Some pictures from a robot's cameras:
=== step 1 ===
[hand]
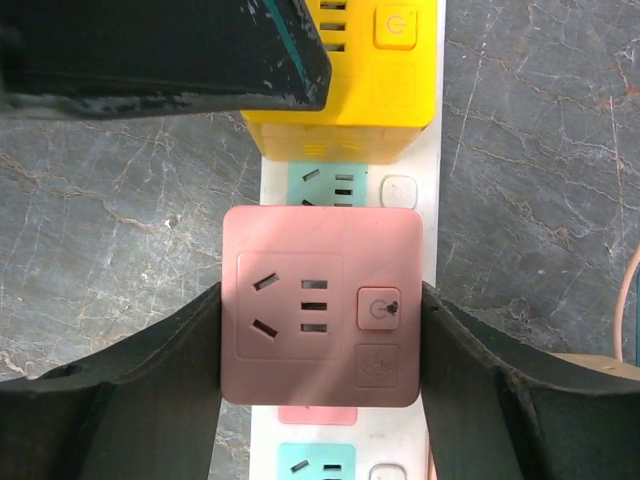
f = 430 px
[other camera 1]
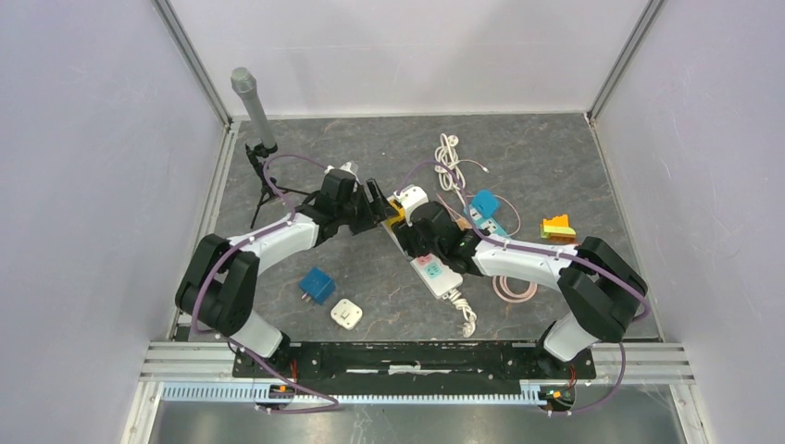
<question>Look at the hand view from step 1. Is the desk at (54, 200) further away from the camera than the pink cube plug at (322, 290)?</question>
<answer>yes</answer>
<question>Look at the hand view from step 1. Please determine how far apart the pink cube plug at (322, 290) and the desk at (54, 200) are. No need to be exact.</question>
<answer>~162 mm</answer>
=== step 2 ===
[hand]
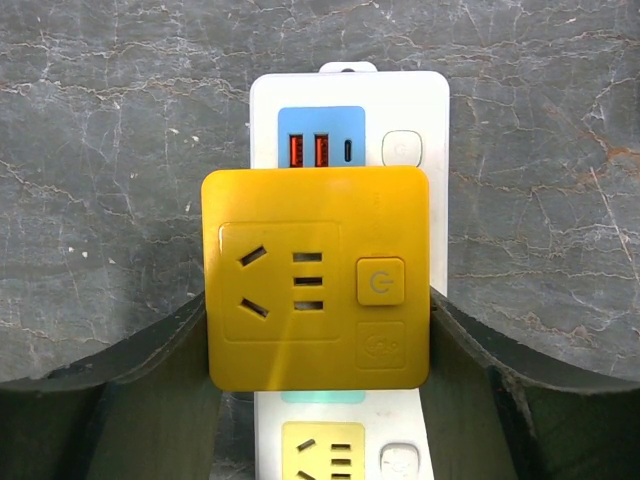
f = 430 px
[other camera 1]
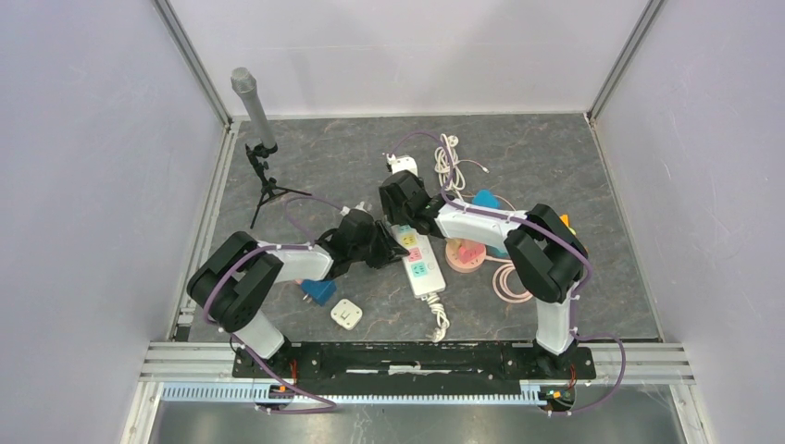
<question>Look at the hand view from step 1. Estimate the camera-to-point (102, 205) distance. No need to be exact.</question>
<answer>~214 mm</answer>
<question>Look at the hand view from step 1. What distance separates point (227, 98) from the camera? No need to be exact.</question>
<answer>~90 mm</answer>
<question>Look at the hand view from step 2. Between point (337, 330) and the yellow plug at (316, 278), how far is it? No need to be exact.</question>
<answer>~15 mm</answer>
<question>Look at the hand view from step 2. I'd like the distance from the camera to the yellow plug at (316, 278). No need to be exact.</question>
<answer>~115 mm</answer>
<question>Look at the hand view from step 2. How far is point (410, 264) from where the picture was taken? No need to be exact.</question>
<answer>~114 mm</answer>
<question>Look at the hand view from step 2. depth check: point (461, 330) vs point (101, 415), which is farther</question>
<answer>point (461, 330)</answer>
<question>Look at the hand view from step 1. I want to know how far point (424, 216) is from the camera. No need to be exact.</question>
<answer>~187 mm</answer>
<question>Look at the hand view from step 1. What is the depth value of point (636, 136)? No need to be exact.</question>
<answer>~220 mm</answer>
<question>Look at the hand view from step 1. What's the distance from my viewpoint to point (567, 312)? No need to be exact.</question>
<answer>~218 mm</answer>
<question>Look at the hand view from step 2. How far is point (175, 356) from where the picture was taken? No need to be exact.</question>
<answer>~92 mm</answer>
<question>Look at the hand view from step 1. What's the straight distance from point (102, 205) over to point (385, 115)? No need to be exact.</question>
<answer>~154 mm</answer>
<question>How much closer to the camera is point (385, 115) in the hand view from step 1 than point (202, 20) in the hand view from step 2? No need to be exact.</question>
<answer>71 mm</answer>
